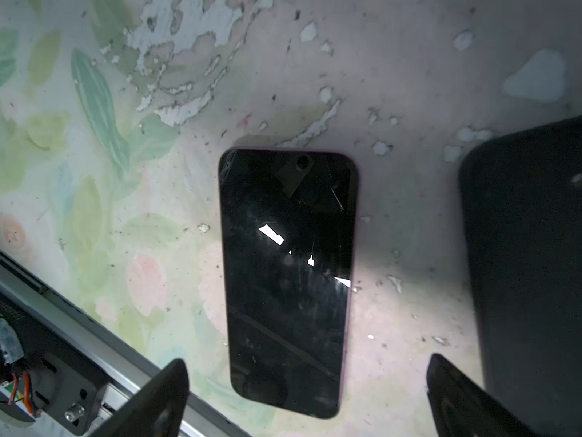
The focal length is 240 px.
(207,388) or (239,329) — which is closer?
(239,329)

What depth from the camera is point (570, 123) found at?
9.0cm

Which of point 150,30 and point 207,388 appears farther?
point 207,388

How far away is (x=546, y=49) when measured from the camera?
0.091 meters

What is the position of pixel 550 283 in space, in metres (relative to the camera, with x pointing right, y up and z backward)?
(0.118, -0.027, -0.104)

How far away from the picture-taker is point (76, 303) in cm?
19.2

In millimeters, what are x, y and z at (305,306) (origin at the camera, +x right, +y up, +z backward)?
(8, -45, -133)

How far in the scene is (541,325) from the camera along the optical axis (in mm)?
108

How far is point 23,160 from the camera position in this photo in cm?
17.5

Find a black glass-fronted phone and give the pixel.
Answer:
(288,283)

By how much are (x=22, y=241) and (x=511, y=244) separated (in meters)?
0.311

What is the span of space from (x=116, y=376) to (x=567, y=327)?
289 mm

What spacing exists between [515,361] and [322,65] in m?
0.164

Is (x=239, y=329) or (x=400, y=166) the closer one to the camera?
(x=400, y=166)

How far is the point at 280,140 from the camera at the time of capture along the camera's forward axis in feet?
0.412

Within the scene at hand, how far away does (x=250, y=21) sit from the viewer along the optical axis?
0.389 ft

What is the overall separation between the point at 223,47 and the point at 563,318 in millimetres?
200

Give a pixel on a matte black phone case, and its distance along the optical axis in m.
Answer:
(553, 283), 0.104 m

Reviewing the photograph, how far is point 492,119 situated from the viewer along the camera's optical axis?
3.92 inches
